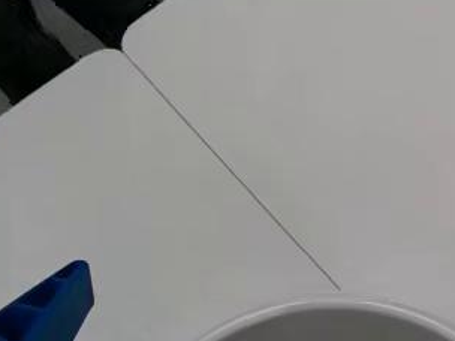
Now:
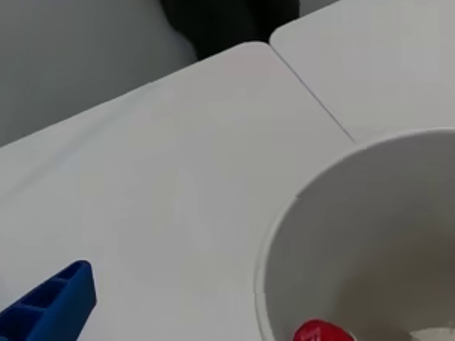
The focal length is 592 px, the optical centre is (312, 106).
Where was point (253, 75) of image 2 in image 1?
[108, 99]
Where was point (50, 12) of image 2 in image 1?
out of view
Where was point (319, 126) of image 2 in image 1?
[194, 161]
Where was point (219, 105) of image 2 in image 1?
[70, 149]
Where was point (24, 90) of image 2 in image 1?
out of view
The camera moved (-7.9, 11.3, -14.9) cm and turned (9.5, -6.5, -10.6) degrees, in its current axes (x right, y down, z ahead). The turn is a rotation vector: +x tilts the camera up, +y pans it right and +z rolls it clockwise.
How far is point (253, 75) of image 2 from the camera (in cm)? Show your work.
In image 1: (108, 99)
Lens distortion: small
Corrected for the turn = (108, 99) rotated by (-9.5, 6.5, 10.6) degrees = (175, 165)
Shift in y = 165 − 75 = 90 px
Pixels from centre = 165 − 106 = 59 px
Depth = (focal length × move down − pixels from centre × move ahead) ÷ shift = (592 × 11.3 − 59 × (-14.9)) ÷ 90 = (6689.6 − (-879.1)) ÷ 90 = 7568.7 ÷ 90 = 84.1 cm
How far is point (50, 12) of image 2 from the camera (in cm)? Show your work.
In image 1: out of view, so can't triangulate
Depth by eye ≈ 156.4 cm
